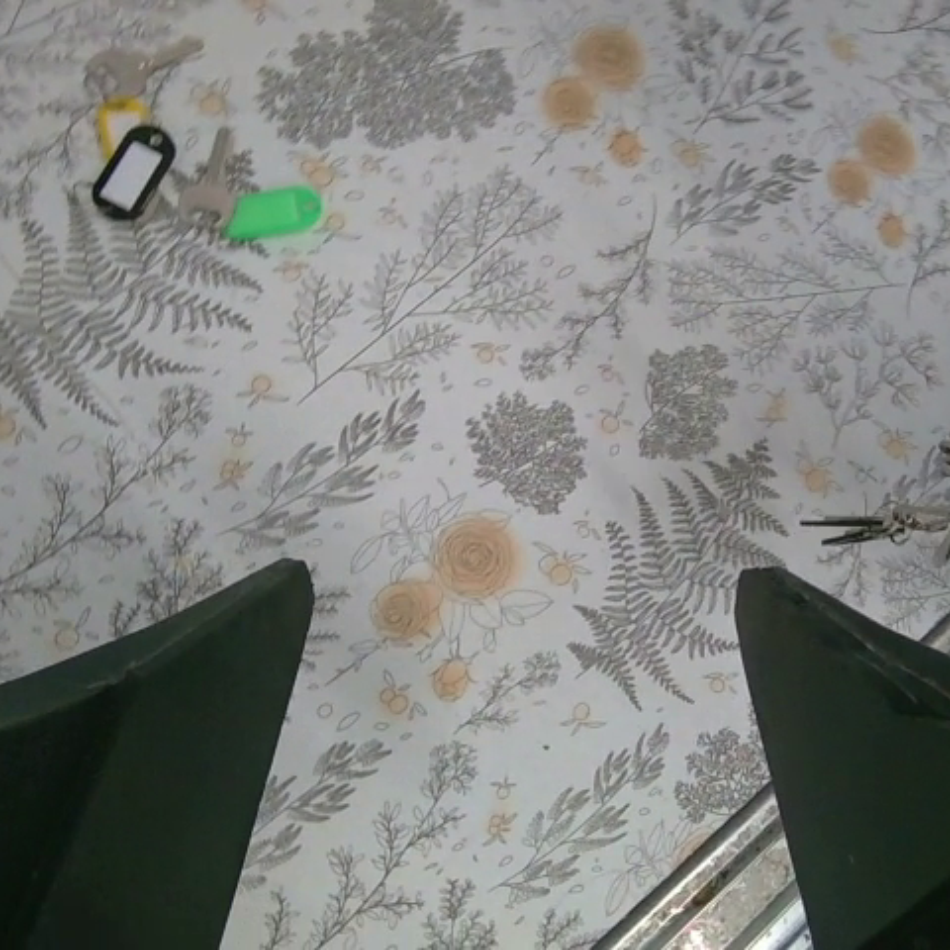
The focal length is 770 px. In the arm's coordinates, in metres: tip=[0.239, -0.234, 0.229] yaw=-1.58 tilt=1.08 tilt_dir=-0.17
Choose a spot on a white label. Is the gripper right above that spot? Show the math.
White label: at (123, 189)
Going straight down, the gripper lands at: (394, 608)
Offset right in the picture ≈ -0.129 m
Offset up in the picture ≈ 0.185 m
Picture right, in the arm's axes = (cos(yaw), sin(yaw)) = (cos(-1.58), sin(-1.58)) = (-0.009, -1.000)
Picture up, in the arm's axes = (-sin(yaw), cos(yaw)) = (1.000, -0.009)
Move = offset right × picture right + offset up × picture up = -0.129 × (-0.009, -1.000) + 0.185 × (1.000, -0.009) = (0.186, 0.127) m
Target = tip + move = (0.239, -0.234) + (0.186, 0.127) = (0.425, -0.107) m
Distance to move = √(0.186² + 0.127²) = 0.225 m
Lined up (within 0.02 m)? 0.225 ≥ 0.02, so no
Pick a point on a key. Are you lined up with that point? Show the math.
Key: at (206, 202)
Going straight down, the gripper lands at: (394, 608)
Offset right in the picture ≈ -0.094 m
Offset up in the picture ≈ 0.185 m
Picture right, in the arm's axes = (cos(yaw), sin(yaw)) = (cos(-1.58), sin(-1.58)) = (-0.009, -1.000)
Picture up, in the arm's axes = (-sin(yaw), cos(yaw)) = (1.000, -0.009)
Move = offset right × picture right + offset up × picture up = -0.094 × (-0.009, -1.000) + 0.185 × (1.000, -0.009) = (0.186, 0.092) m
Target = tip + move = (0.239, -0.234) + (0.186, 0.092) = (0.425, -0.142) m
Distance to move = √(0.186² + 0.092²) = 0.208 m
Lined up (within 0.02 m)? 0.208 ≥ 0.02, so no
